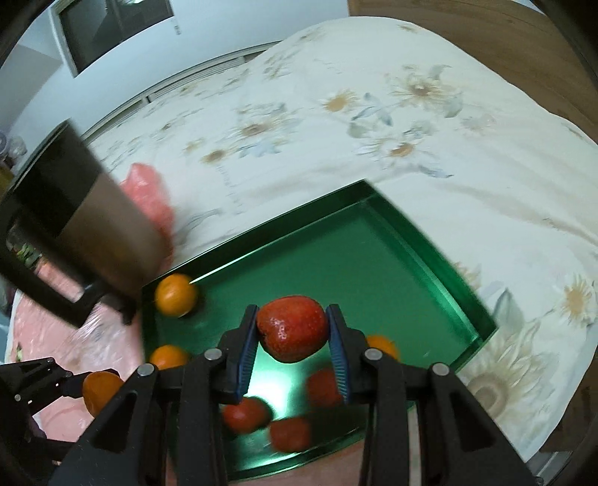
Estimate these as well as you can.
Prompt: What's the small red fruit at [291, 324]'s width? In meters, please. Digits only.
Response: 0.032

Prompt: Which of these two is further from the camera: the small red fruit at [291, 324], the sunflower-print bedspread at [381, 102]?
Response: sunflower-print bedspread

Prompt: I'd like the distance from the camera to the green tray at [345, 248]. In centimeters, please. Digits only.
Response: 23.9

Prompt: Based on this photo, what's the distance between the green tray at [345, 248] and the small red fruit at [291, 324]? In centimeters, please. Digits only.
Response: 15.7

